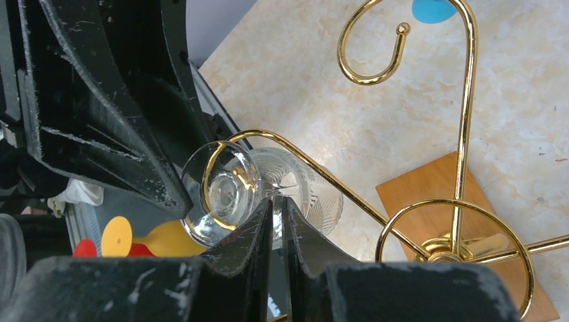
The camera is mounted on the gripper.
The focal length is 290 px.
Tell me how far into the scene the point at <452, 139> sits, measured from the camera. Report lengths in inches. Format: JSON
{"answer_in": 16.3}
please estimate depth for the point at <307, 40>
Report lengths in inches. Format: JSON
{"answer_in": 22.7}
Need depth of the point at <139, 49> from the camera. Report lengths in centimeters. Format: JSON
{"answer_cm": 16.0}
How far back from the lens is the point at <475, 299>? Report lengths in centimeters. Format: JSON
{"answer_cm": 3.1}
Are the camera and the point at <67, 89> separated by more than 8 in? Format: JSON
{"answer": false}
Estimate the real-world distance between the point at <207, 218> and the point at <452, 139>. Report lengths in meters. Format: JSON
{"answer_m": 0.390}
